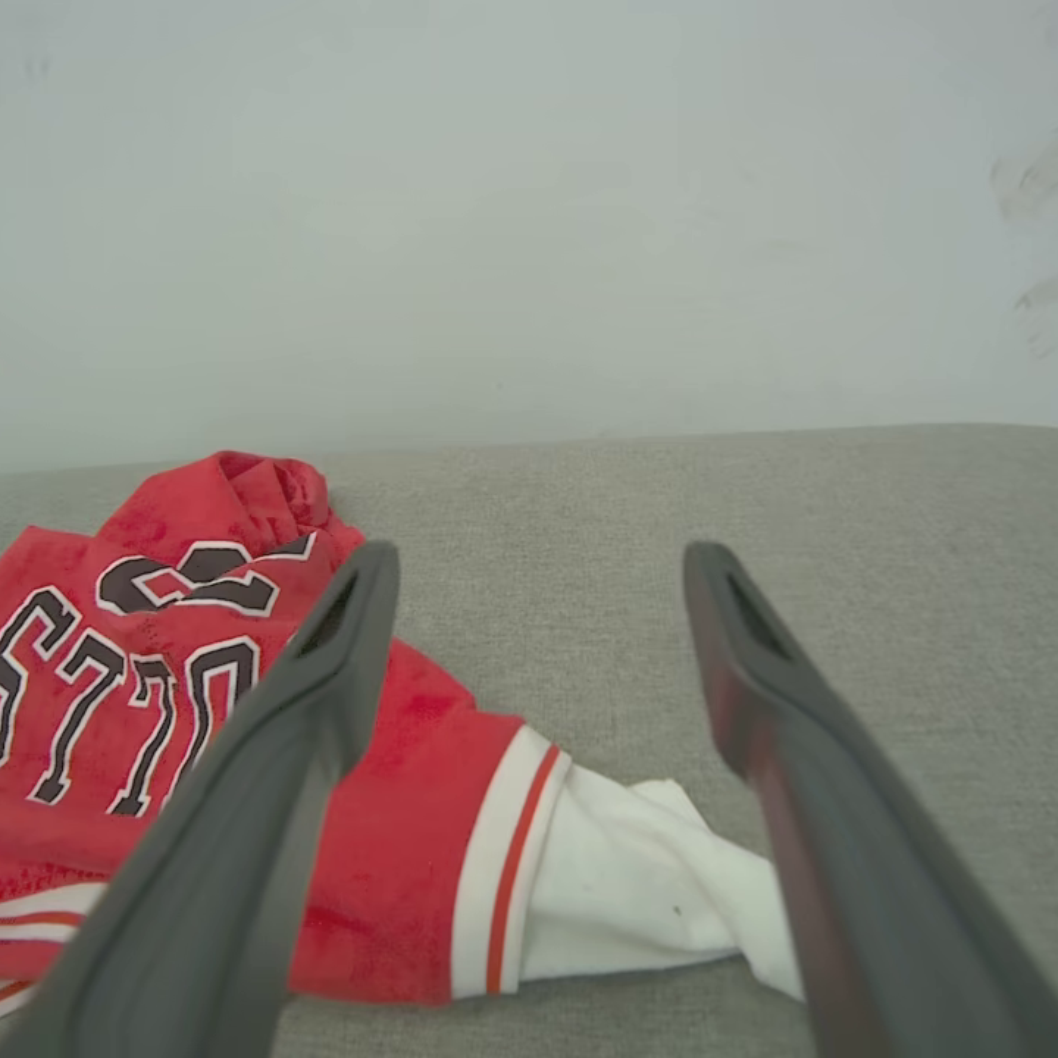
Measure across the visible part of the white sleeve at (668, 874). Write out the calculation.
Actual size ≈ 5.2 cm
Opposite edges: (662, 966), (675, 783)
Size in the image = √((675 − 662)² + (966 − 783)²) = 183 px
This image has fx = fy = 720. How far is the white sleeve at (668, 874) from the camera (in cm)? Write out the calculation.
Distance = focal length × actual size ÷ size in the image = 720 × 5.2 ÷ 183 = 20.5 cm
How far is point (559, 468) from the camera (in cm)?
43.5
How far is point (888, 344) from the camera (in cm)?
59.1
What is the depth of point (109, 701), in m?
0.257
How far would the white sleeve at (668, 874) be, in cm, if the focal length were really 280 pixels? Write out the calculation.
Distance = focal length × actual size ÷ size in the image = 280 × 5.2 ÷ 183 = 8.0 cm
